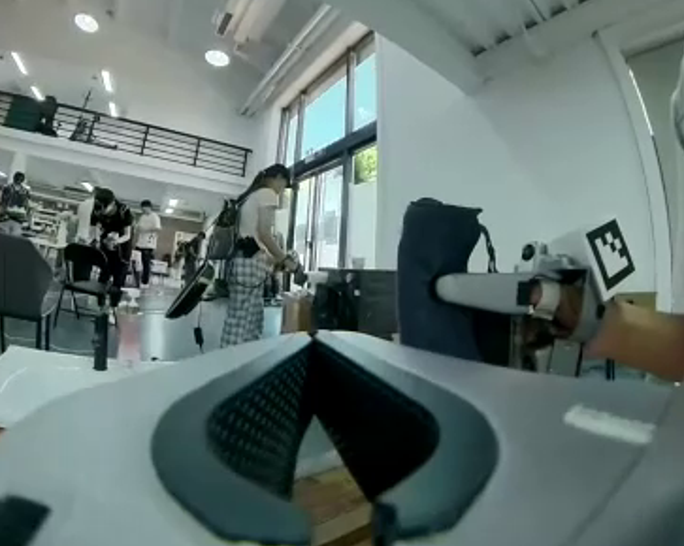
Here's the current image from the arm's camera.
### From the camera's viewpoint, is the cloth @ (430, 245) closer in than the point at (63, 138)? Reply YES or NO.
YES

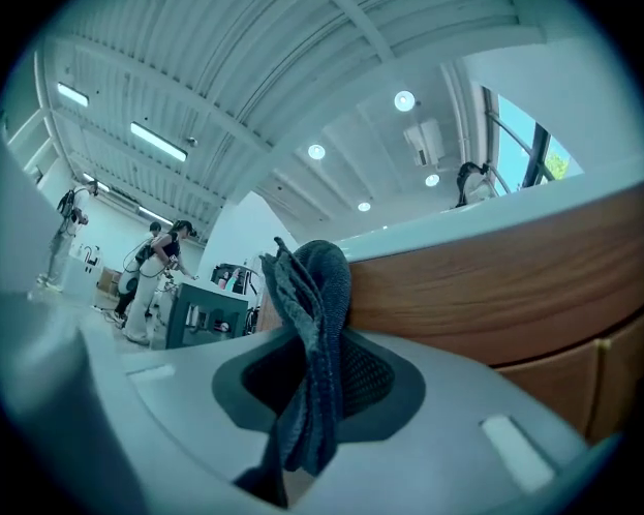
### From the camera's viewpoint, is the point at (410, 159) closer in than the point at (323, 180)? Reply YES or NO.
YES

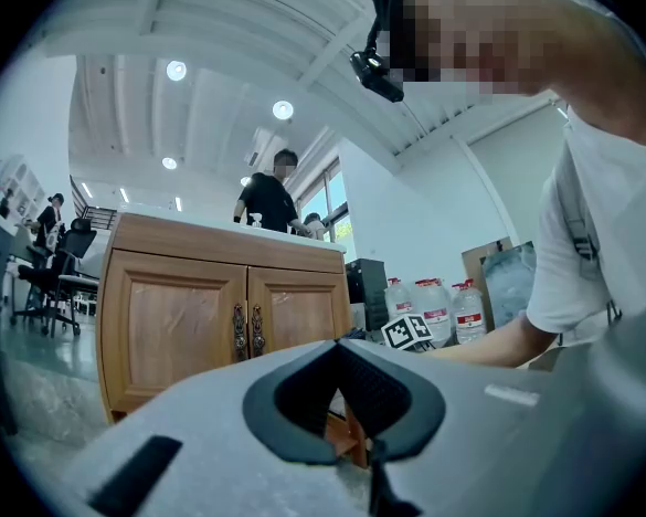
### From the camera's viewpoint, is the point at (353, 178) closer in than the point at (390, 206)? Reply YES or NO.
NO

